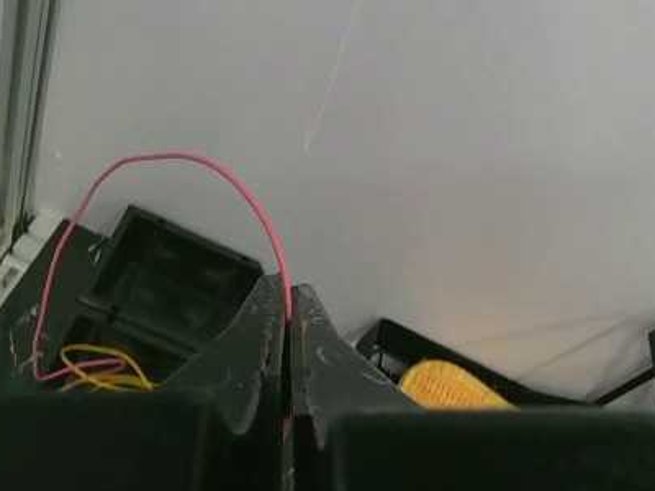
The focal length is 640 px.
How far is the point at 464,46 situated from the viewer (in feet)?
1.440

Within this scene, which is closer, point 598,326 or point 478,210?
point 478,210

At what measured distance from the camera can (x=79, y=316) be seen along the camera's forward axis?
0.529 metres

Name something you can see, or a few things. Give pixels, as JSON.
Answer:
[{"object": "pink cable", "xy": [169, 156]}]

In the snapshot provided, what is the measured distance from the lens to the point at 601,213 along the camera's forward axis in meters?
0.519

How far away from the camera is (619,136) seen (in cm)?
46.7

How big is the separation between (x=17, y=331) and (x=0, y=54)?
0.249 meters

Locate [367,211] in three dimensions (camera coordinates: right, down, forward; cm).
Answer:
(3.5, -3.1, 57.1)

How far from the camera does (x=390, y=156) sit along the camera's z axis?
0.519 meters

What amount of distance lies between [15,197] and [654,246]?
58.4cm

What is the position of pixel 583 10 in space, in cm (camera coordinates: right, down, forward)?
(16.4, -15.1, 40.6)

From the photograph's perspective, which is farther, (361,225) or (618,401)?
(618,401)

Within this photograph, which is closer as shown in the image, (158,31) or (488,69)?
(488,69)

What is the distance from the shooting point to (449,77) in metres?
0.459

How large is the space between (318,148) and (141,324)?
21.4 cm

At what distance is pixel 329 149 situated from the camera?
527mm

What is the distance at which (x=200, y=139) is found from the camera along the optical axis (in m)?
0.548

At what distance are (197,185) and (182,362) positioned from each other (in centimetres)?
51.3
